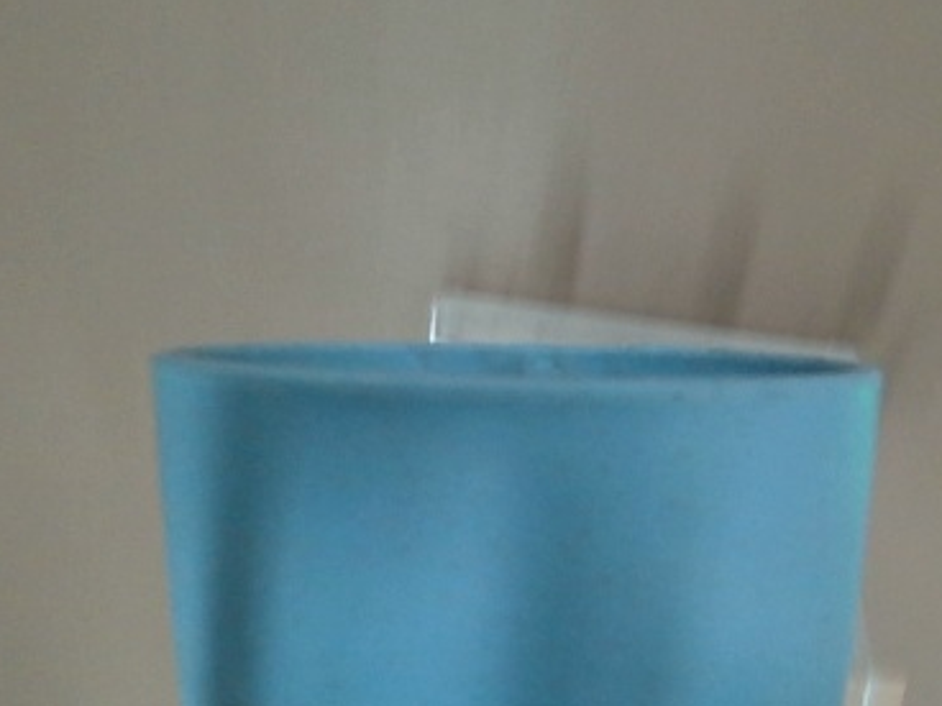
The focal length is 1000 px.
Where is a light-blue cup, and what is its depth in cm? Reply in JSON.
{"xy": [515, 602], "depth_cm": 9.3}
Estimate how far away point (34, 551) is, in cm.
64.0
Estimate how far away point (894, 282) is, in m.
0.51
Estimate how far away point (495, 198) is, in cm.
48.2
